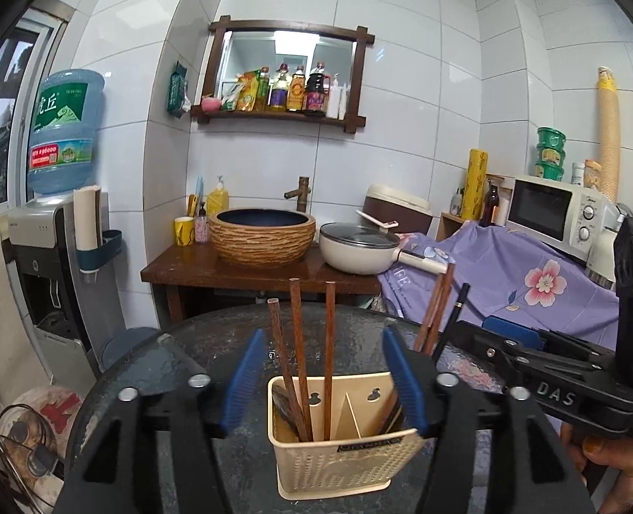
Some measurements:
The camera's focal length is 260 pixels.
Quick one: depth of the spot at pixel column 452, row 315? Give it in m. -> 0.210 meters
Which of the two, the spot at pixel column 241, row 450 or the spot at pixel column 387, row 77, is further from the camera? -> the spot at pixel column 387, row 77
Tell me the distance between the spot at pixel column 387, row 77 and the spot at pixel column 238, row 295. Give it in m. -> 1.252 meters
